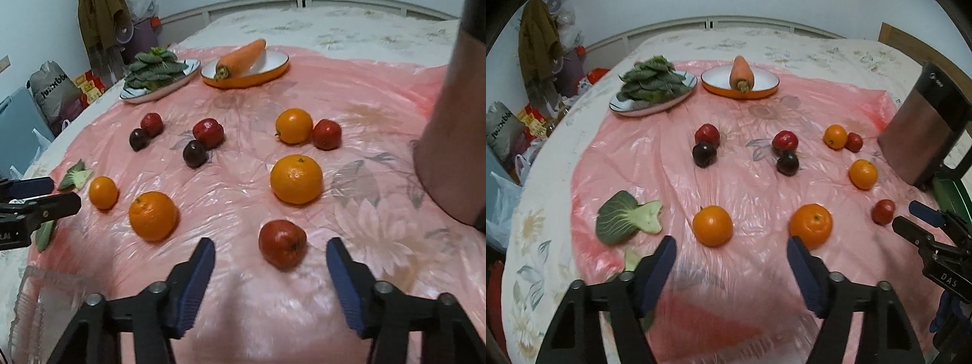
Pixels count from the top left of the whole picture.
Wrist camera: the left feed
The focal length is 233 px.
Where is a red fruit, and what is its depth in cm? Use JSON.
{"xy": [282, 244], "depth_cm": 14.5}
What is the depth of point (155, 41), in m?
1.681
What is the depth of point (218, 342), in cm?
11.8
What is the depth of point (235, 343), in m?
0.117
